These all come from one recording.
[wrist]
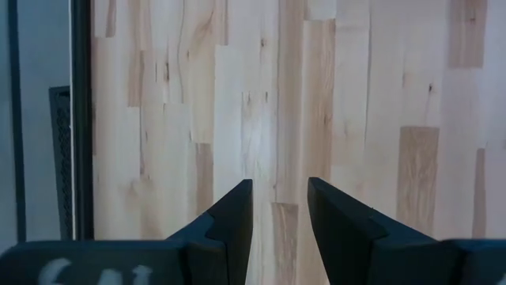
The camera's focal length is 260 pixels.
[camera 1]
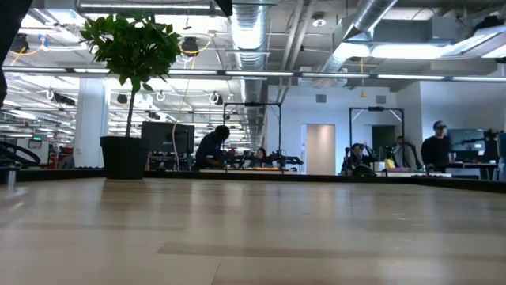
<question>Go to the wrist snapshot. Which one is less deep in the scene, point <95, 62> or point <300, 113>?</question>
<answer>I'd say point <300, 113>.</answer>
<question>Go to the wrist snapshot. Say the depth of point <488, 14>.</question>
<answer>That's 12.3 inches.</answer>
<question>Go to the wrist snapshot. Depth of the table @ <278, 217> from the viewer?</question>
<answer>15.0 inches from the camera.</answer>
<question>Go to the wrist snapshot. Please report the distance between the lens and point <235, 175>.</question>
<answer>Its depth is about 15.4 inches.</answer>
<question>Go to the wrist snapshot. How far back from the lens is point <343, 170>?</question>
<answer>Its depth is about 14.1 inches.</answer>
